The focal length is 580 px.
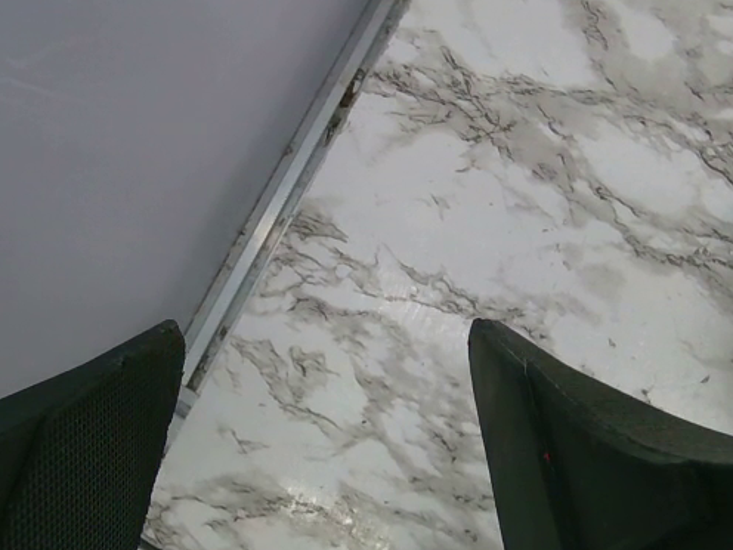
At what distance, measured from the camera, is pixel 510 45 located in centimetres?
40.1

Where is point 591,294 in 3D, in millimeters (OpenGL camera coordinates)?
(139, -12, -361)

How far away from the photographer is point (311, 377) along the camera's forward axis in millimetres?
370

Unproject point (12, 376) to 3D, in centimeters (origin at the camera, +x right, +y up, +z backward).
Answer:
(-16.3, -4.7, -26.3)

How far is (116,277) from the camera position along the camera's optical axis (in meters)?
0.302

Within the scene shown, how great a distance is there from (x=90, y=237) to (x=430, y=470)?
0.757ft

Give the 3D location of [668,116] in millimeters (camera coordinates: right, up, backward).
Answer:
(198, 104, -378)

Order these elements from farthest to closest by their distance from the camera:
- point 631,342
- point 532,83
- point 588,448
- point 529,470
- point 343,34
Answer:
point 343,34 → point 532,83 → point 631,342 → point 529,470 → point 588,448

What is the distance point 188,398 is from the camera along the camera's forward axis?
0.377 meters

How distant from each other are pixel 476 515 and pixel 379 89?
28.5cm

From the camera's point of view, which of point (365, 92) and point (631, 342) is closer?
point (631, 342)

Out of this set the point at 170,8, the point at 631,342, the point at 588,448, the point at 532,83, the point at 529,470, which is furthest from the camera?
the point at 532,83

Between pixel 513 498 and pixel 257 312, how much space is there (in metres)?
0.288

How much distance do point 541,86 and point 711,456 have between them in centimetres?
37.0

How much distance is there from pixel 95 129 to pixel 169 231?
3.89 inches

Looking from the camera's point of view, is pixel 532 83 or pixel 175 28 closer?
pixel 175 28

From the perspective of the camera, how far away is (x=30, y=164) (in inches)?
8.47

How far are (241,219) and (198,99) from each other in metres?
0.129

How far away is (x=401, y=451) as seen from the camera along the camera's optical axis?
0.355 m

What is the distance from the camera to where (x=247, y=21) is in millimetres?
302

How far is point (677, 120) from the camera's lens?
0.377 m

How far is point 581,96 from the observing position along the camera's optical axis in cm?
38.8

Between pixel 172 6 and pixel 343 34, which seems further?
pixel 343 34
